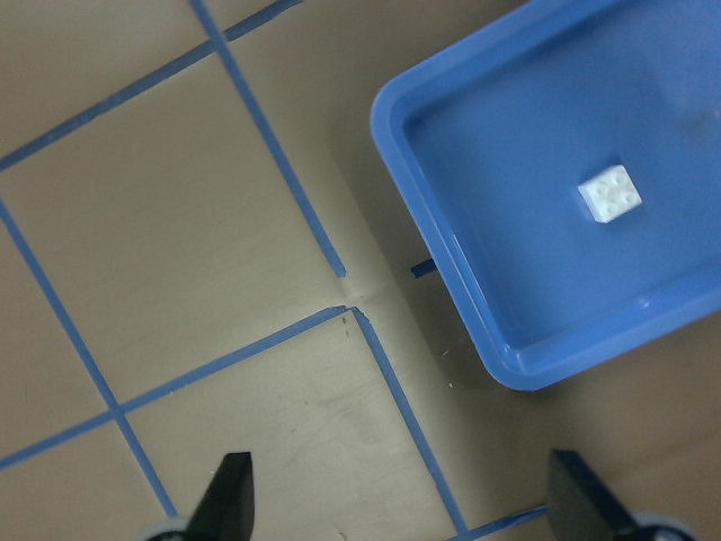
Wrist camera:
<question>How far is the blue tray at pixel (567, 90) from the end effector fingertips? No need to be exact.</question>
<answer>14 in.</answer>
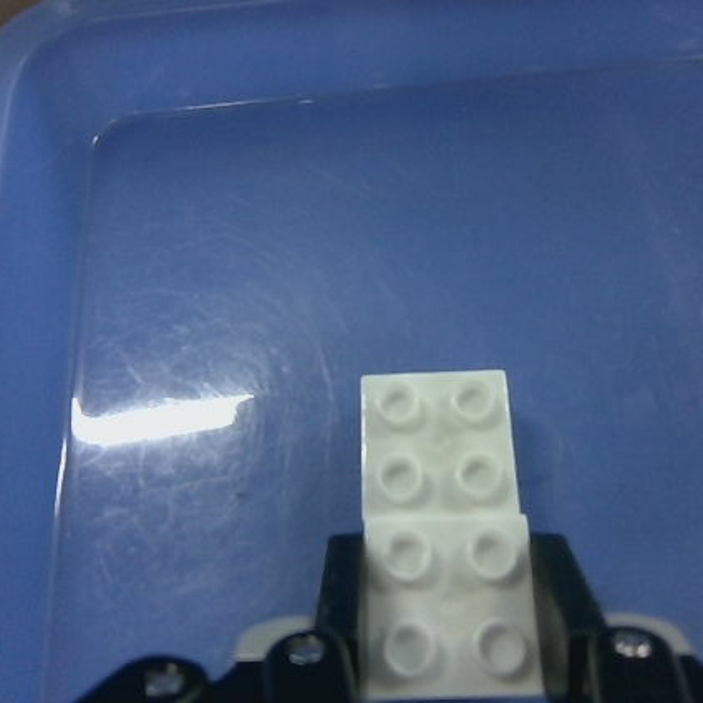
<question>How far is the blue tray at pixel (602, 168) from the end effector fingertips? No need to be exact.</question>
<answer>5 in.</answer>
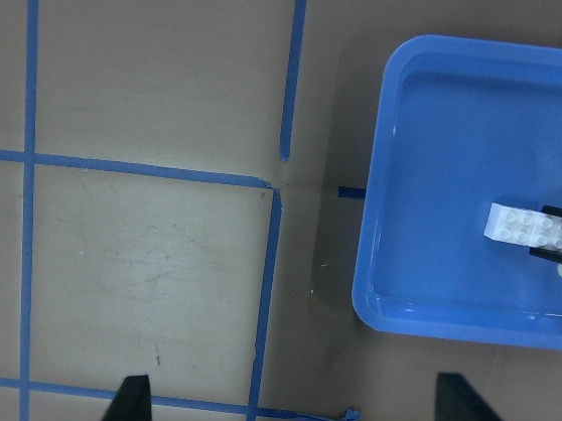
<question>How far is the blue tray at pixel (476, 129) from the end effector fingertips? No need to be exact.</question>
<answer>14 in.</answer>
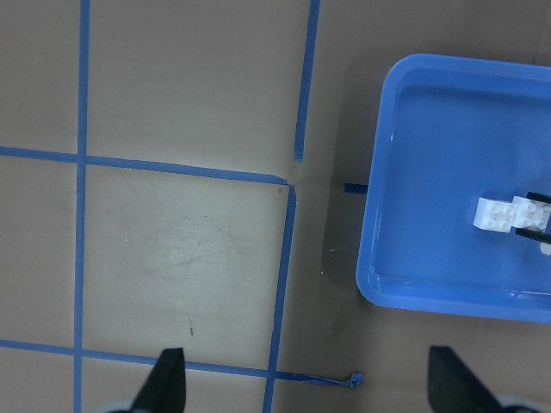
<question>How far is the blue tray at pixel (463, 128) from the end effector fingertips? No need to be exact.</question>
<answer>14 in.</answer>
